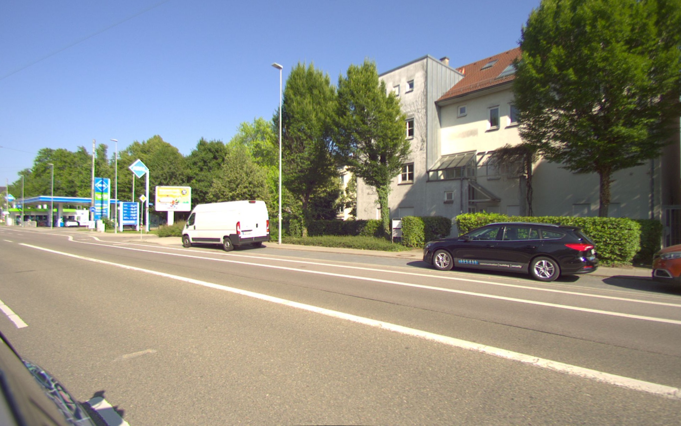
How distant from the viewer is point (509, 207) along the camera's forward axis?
1942 cm

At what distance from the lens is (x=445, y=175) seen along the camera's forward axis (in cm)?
2317

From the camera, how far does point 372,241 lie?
1779 cm

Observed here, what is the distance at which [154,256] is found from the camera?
15.1m

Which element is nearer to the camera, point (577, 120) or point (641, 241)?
point (641, 241)

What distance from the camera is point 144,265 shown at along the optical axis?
37.8ft

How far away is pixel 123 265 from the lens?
11328 mm

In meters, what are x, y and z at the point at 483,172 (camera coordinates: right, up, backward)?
(8.61, 2.21, -20.47)

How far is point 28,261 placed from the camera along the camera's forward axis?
12.9m

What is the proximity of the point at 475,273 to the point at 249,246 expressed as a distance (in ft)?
40.6

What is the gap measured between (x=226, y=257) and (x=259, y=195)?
67.3 ft

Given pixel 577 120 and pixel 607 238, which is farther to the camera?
pixel 577 120

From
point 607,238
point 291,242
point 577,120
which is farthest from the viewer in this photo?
point 291,242

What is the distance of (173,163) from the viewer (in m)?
43.1

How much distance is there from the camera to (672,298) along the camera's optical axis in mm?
7024

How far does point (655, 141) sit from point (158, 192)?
143 ft

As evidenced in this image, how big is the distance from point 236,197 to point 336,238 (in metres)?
16.0

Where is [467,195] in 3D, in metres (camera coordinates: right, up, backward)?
(7.39, 0.90, -19.82)

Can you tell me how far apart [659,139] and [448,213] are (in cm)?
1034

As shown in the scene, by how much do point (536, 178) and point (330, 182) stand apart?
11207 mm

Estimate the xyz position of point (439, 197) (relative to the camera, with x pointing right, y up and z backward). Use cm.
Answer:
(618, 85, -2093)

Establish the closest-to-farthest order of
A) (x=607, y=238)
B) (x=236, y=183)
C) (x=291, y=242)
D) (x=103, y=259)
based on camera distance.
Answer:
(x=607, y=238) < (x=103, y=259) < (x=291, y=242) < (x=236, y=183)

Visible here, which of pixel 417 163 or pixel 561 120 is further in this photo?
pixel 417 163
